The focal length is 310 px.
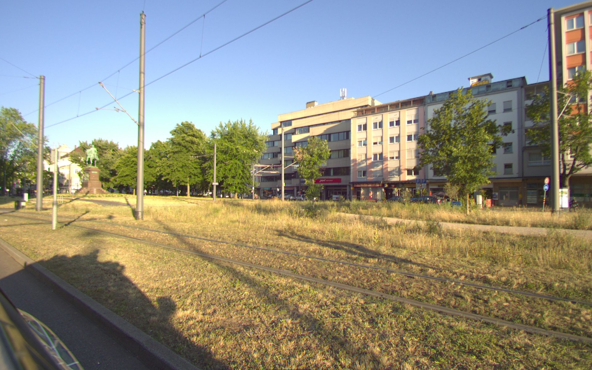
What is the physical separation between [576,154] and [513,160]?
30.5 feet

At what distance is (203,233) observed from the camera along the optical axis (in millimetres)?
11757

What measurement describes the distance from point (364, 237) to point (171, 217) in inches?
561

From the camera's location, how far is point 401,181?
178 feet

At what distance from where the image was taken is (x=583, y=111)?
34.4 meters

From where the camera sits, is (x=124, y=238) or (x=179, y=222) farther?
(x=179, y=222)

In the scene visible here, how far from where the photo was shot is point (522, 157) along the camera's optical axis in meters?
43.0

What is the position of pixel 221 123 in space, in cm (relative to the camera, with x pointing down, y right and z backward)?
(-1220, -1451, -6398)

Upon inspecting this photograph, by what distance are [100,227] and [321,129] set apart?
206ft

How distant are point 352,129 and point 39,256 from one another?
5843 cm

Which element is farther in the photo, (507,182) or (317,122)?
(317,122)

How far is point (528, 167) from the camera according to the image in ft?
140

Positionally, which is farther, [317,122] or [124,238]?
[317,122]

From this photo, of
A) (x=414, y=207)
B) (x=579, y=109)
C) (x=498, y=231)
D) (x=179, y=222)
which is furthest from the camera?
(x=579, y=109)

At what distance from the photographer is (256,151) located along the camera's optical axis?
63.1 metres

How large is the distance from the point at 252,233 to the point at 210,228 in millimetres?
2410

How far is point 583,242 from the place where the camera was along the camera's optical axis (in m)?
8.49

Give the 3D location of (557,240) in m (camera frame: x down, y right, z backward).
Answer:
(1.67, 8.08, -9.36)

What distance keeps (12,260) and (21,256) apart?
1.55 feet

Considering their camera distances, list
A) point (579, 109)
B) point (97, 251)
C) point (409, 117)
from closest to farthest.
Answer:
point (97, 251)
point (579, 109)
point (409, 117)

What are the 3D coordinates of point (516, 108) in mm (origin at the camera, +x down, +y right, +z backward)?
(-10346, 31956, -43710)

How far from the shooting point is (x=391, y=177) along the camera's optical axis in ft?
183

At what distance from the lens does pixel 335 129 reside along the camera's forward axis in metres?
70.5
